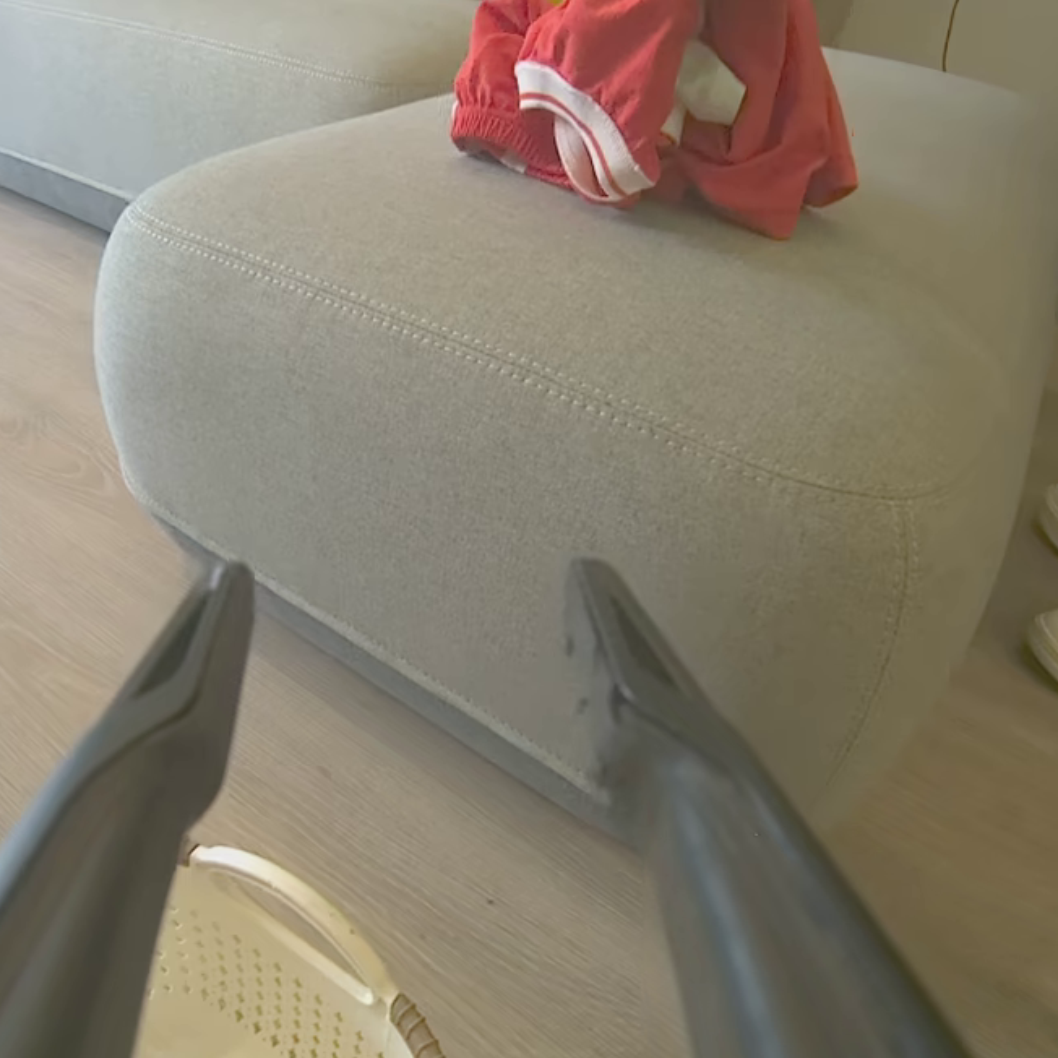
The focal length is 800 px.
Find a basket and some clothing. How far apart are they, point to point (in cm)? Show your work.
Basket: pixel (281, 966), depth ~ 38.0 cm
Clothing: pixel (664, 77), depth ~ 39.0 cm
Difference in the image plane ~ 47.0 cm
Depth difference = 39.0 - 38.0 = 1.0 cm
Straight-line distance = sqrt(difference in the image plane**2 + depth difference**2) = sqrt(47.0**2 + 1.0**2) = 47.0 cm
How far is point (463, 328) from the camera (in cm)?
40.5
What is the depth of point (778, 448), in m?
0.345
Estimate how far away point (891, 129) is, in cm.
68.6
